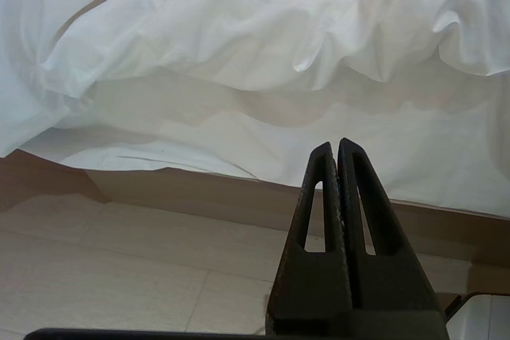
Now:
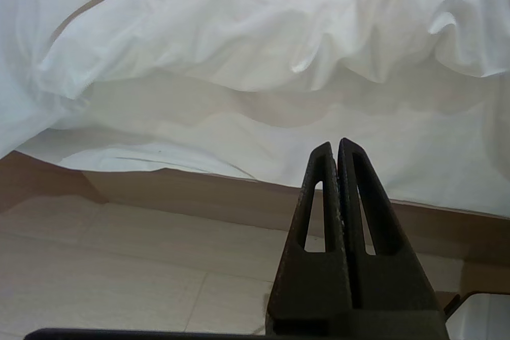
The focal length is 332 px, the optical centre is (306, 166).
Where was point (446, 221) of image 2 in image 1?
[448, 221]
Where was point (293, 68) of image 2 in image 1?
[295, 67]
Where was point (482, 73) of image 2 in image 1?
[487, 71]
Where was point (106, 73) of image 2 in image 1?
[109, 72]
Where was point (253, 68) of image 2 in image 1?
[256, 67]
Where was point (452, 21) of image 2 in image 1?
[456, 19]
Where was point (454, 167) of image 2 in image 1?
[457, 167]
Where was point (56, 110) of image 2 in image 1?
[59, 109]
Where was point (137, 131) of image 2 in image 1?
[140, 130]
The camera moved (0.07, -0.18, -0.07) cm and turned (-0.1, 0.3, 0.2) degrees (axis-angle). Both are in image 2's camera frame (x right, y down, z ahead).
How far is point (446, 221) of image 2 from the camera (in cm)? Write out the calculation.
Match in image 1: (448, 221)
Lens distortion: small
With the camera's turn undone = (448, 221) rotated by (0.1, -0.3, -0.2) degrees = (446, 220)
Parallax in y = 220 - 221 = -1 px, too small to triangulate
Estimated depth ~ 58.8 cm
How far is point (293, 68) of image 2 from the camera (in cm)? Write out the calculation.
Match in image 1: (295, 67)
Lens distortion: small
With the camera's turn undone = (295, 67) rotated by (0.1, -0.3, -0.2) degrees = (293, 66)
Parallax in y = 66 - 68 = -2 px, too small to triangulate
Estimated depth ~ 33.6 cm
